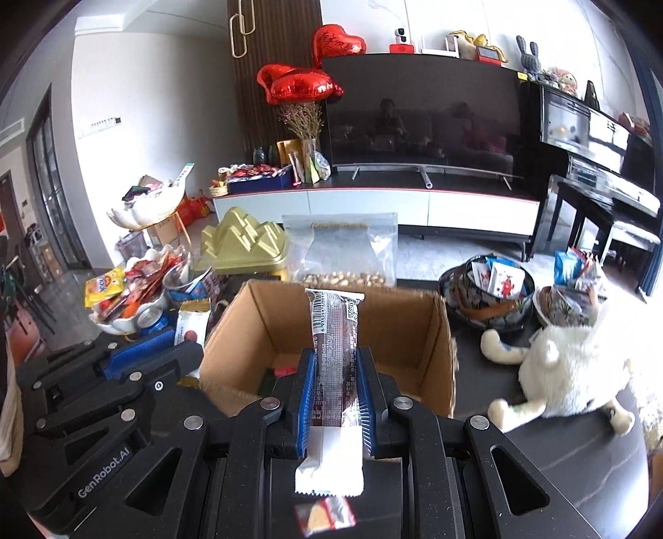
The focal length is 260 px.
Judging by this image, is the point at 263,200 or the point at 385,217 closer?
the point at 385,217

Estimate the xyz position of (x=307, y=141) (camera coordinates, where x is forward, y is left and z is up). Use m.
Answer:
(1.341, 0.165, 0.858)

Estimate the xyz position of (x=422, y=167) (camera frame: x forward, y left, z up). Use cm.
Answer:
(137.4, -52.7, 72.0)

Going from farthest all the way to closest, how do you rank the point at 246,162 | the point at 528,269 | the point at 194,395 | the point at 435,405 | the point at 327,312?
1. the point at 246,162
2. the point at 528,269
3. the point at 194,395
4. the point at 435,405
5. the point at 327,312

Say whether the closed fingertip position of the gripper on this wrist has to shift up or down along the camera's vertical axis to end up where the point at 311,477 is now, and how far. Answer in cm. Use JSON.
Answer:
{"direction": "down", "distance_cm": 4.6}

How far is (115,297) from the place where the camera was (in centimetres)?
40.9

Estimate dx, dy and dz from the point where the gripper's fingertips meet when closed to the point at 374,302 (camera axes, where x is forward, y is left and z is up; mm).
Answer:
(156, -43, 17)

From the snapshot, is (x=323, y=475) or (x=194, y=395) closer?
(x=323, y=475)

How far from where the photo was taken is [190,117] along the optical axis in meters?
2.103

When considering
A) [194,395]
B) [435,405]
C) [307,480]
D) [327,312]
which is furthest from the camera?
[194,395]

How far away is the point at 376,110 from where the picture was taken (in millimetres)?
1200

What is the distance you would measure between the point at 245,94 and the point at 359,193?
110.8 cm

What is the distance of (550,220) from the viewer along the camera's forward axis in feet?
4.088

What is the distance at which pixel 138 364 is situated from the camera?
0.316 feet

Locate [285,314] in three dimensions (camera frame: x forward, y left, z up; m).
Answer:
(0.331, 0.066, -0.038)

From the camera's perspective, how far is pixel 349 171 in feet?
4.923

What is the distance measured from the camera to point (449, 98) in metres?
1.049

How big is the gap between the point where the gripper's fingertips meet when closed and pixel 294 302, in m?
0.193

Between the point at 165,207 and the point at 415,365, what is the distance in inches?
21.19

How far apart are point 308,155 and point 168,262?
1112 mm

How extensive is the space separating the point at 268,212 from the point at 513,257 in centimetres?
150.2

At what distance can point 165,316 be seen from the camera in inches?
13.64

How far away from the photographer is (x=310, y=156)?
1343mm

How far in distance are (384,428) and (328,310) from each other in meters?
0.065

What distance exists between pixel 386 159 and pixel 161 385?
157.2 centimetres

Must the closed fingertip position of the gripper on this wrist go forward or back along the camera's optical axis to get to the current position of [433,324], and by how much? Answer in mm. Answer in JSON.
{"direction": "forward", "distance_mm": 143}
